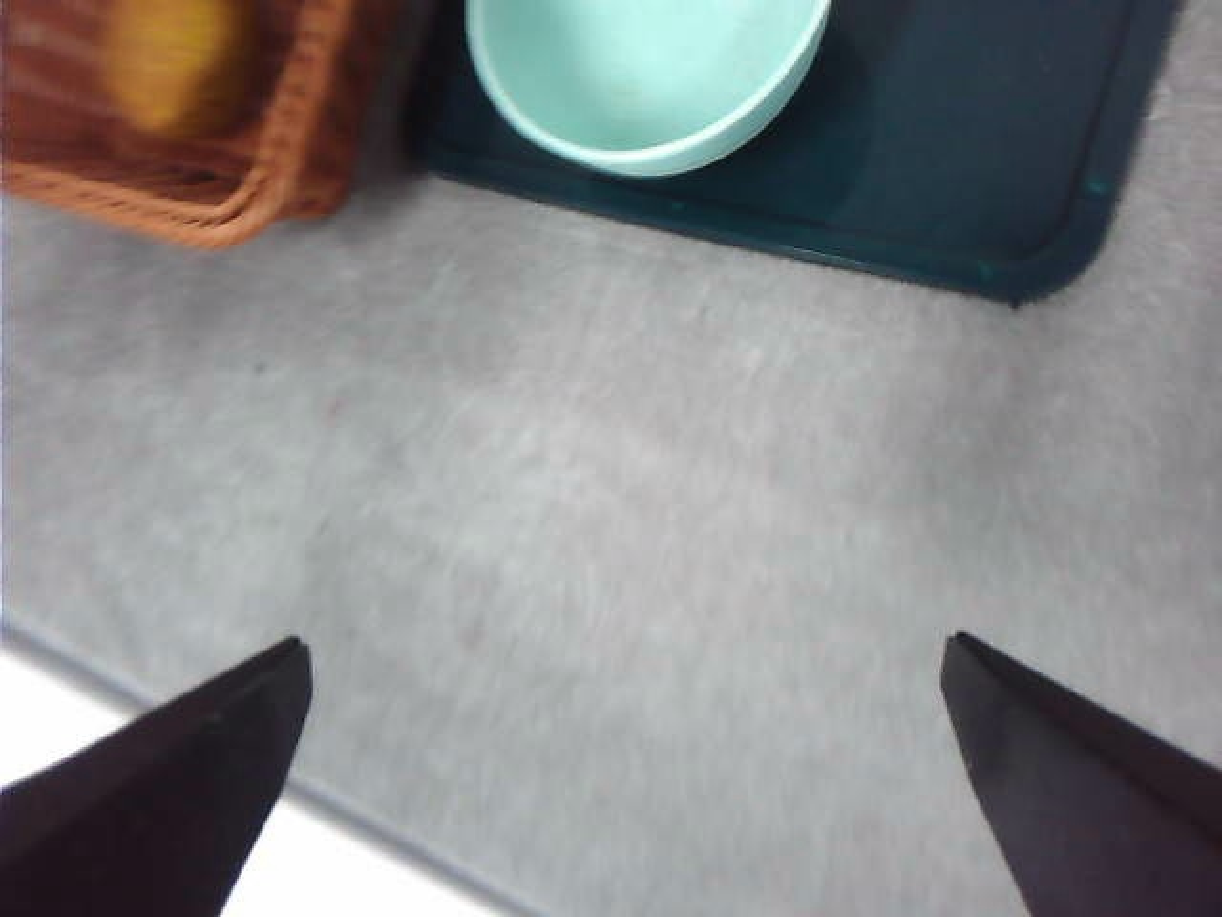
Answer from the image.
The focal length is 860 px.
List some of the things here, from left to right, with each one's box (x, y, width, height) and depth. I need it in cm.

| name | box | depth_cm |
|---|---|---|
| brown wicker basket | [4, 0, 395, 248] | 39.1 |
| yellow fruit | [101, 0, 157, 139] | 33.8 |
| dark teal tray | [412, 0, 766, 302] | 28.4 |
| mint green bowl | [466, 0, 365, 178] | 31.7 |

